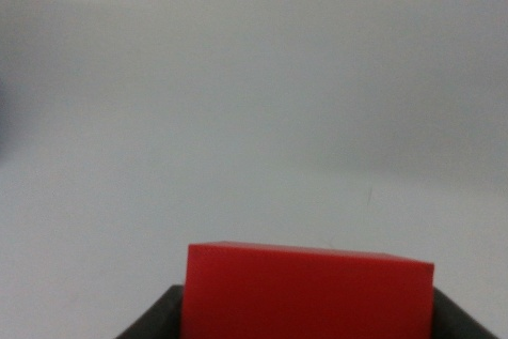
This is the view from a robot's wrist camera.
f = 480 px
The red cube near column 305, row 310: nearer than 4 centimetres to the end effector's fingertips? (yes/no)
Yes
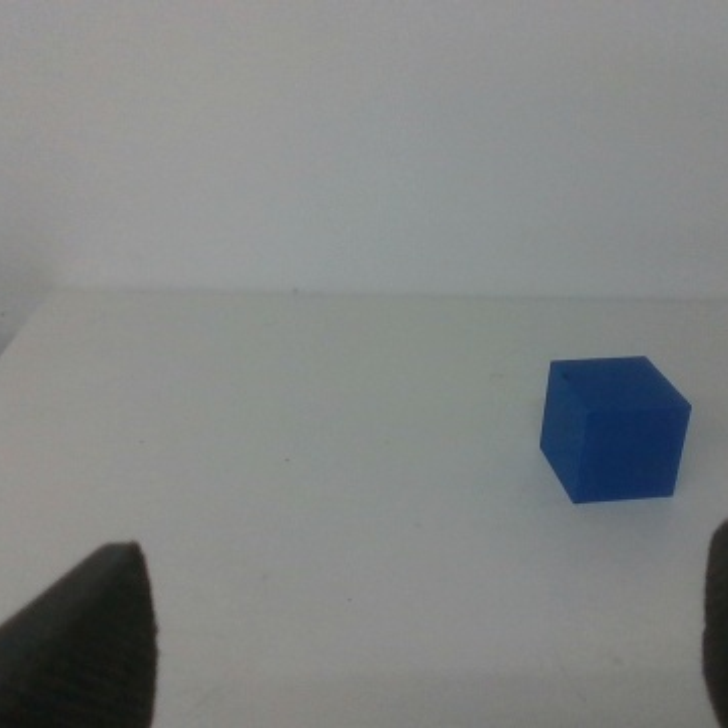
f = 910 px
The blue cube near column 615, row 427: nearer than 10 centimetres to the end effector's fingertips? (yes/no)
No
